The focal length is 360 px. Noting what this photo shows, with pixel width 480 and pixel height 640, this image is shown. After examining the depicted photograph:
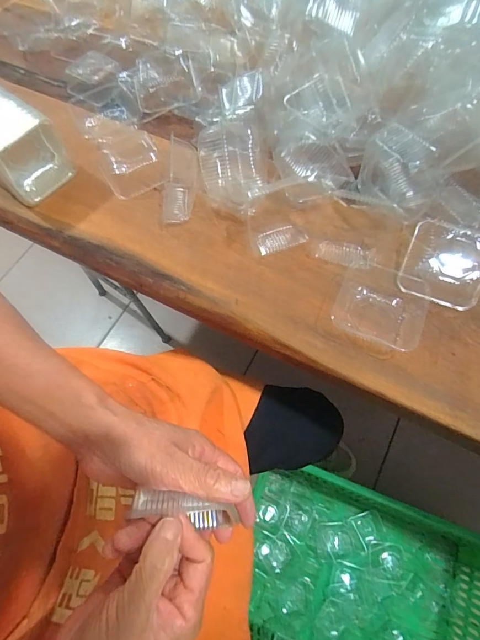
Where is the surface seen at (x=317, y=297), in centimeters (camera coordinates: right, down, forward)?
(7.5, -2.2, 35.2)

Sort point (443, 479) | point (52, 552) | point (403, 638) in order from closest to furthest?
point (52, 552) → point (403, 638) → point (443, 479)

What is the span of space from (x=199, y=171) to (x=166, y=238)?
89 millimetres

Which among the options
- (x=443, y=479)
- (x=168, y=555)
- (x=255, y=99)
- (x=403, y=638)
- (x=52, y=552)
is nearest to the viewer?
(x=168, y=555)

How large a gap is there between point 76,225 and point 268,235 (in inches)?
8.22

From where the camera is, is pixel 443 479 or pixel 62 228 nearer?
pixel 62 228

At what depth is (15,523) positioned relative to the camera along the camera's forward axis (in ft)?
0.926

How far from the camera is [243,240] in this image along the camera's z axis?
384mm

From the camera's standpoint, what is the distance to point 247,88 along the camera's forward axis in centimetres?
37.0

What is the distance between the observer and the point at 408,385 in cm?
31.5

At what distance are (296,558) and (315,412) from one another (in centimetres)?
50.0

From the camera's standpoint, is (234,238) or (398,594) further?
(398,594)

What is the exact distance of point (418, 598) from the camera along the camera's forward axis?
0.773 metres

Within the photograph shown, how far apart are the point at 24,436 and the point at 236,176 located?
12.97 inches

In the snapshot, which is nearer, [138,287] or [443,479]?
[138,287]

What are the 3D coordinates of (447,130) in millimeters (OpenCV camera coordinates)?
(205, -187, 359)

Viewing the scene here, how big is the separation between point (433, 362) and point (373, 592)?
0.720m

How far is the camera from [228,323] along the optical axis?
1.161 feet

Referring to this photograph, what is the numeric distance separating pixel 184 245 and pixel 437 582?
35.27 inches

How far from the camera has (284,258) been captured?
1.219 ft

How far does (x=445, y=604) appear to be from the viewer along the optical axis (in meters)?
0.768

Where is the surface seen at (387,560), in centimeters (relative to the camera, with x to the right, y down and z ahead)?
(32.3, 52.7, 80.1)

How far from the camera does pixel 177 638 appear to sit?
0.215 meters
